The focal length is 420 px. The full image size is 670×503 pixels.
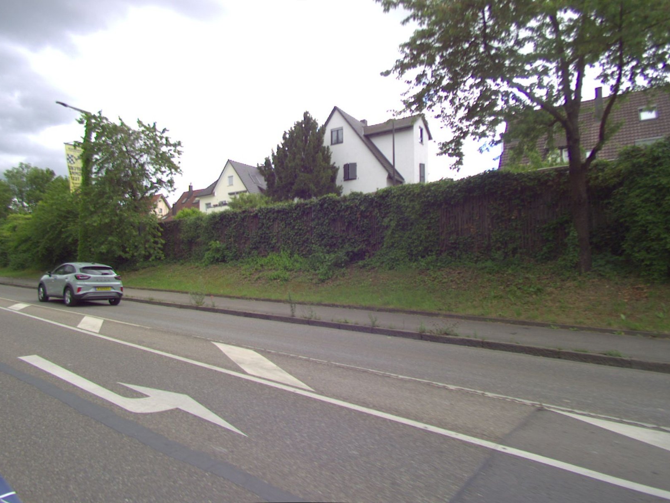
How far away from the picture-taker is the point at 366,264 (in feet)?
55.2

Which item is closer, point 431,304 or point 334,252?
point 431,304

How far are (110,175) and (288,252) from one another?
1254cm

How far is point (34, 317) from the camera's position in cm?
1077

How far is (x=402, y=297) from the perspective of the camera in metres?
13.5

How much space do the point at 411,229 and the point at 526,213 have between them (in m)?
3.95

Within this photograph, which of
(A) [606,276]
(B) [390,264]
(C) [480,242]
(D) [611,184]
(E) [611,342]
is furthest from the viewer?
(B) [390,264]

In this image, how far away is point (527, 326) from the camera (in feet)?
33.5

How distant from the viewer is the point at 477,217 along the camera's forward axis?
15.1 metres

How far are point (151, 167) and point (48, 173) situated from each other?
48.8 meters

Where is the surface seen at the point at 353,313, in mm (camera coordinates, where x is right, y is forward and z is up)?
(530, 12510, -1801)

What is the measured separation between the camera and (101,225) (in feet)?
75.7

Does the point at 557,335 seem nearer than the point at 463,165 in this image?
Yes

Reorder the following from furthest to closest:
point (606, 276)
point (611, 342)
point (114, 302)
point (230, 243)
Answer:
point (230, 243) > point (114, 302) > point (606, 276) > point (611, 342)

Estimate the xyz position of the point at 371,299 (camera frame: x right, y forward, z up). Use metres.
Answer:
(1.18, 13.82, -1.52)

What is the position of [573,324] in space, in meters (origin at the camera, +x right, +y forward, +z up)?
(5.32, 9.79, -1.59)

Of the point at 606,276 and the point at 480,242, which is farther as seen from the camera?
the point at 480,242

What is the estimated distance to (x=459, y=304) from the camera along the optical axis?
12407 millimetres

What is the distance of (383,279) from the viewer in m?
15.6

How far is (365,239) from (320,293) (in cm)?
330

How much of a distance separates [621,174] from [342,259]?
31.7ft

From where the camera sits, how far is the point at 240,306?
1440cm

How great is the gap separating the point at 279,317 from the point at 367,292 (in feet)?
12.8
